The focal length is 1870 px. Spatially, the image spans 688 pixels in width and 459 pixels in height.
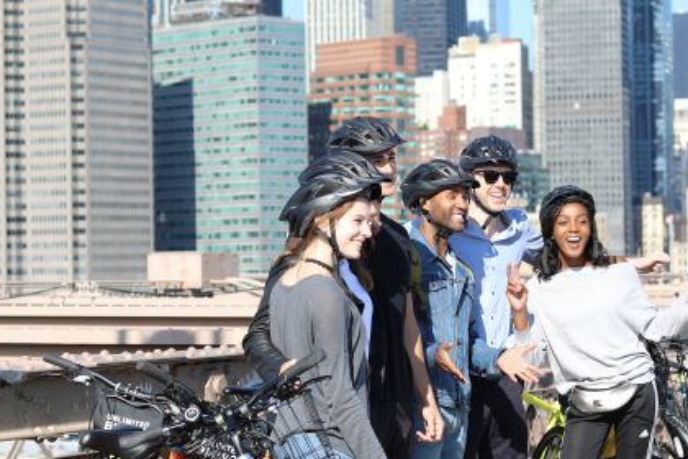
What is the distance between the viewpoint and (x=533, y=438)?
11.5 m

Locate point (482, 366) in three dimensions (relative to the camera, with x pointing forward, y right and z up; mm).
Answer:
(7656, 568, -561)

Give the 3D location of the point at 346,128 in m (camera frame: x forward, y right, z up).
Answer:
(7.08, 0.01, 0.38)

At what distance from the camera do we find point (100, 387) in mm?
5912

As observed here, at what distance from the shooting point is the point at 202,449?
5.66 meters

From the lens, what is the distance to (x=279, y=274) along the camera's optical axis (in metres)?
6.34

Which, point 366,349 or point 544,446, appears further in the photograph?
point 544,446

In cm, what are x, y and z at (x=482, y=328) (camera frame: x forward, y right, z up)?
(777, 58, -41)

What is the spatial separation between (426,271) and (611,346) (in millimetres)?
960

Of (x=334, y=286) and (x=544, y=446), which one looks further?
(x=544, y=446)

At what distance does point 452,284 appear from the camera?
7.46 m

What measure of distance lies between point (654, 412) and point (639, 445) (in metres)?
0.17

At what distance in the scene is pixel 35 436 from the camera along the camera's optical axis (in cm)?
753

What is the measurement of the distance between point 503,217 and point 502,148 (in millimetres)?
311

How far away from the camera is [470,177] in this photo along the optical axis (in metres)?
7.57

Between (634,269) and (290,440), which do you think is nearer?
(290,440)

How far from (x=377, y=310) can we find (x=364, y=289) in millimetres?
143

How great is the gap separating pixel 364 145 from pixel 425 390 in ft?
3.12

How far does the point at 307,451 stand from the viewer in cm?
624

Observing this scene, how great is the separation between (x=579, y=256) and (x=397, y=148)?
108 centimetres

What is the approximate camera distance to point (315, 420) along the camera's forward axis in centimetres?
617
